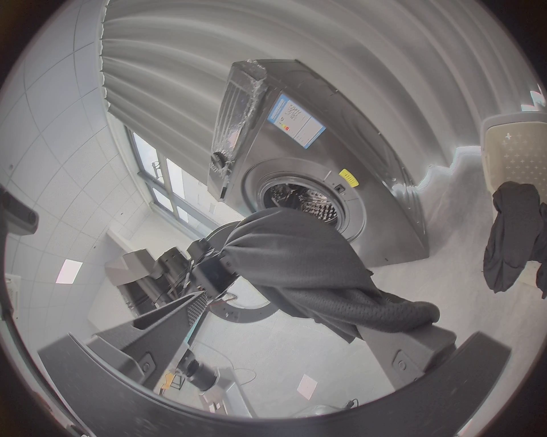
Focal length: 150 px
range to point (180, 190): 2.402 m
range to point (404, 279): 0.438 m
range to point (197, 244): 0.220 m
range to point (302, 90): 0.258 m
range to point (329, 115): 0.267 m
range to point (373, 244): 0.468 m
